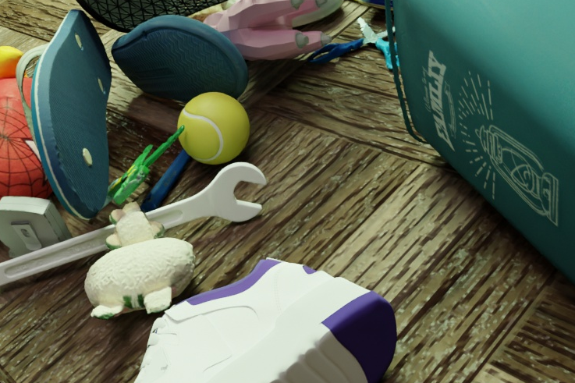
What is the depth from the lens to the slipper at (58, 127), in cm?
64.8
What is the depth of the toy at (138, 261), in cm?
53.9
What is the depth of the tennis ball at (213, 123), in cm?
64.5
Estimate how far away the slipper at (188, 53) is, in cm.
71.8
